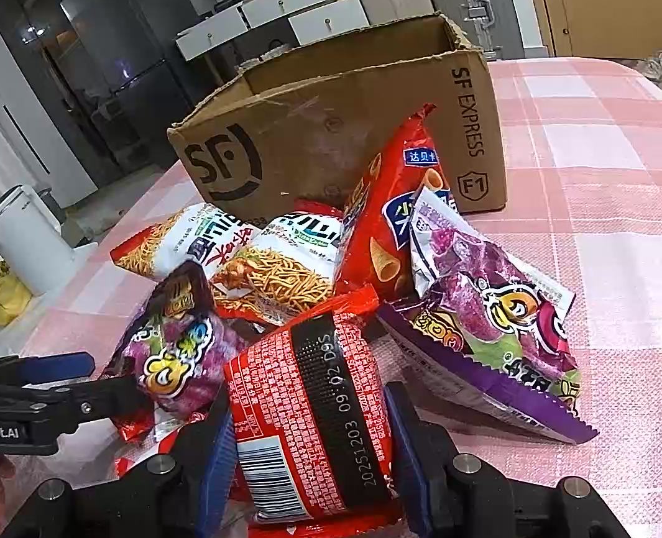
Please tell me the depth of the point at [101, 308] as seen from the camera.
Approximately 347 millimetres
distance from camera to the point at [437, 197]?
Approximately 150 millimetres
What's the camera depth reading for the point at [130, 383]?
Approximately 170 millimetres
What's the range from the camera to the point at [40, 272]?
Approximately 694 millimetres
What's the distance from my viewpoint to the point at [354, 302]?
Approximately 120 millimetres
